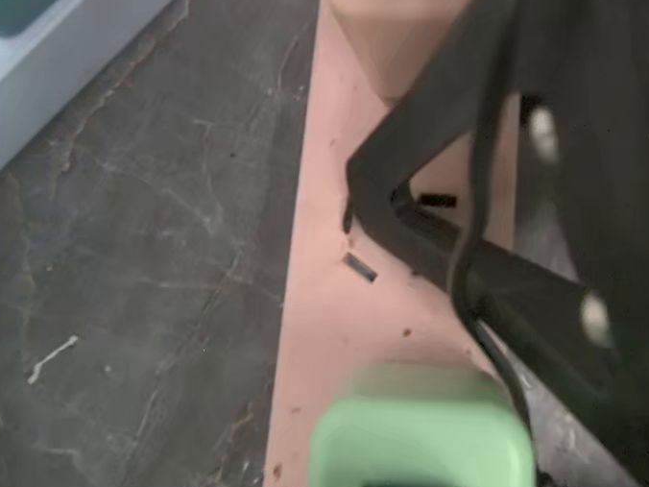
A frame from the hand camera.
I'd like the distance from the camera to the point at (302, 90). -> ~6.6 in
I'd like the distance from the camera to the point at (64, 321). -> ~7.0 in
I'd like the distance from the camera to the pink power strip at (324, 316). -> ~4.8 in
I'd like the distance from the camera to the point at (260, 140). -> ~6.7 in
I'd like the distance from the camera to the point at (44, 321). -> ~7.0 in
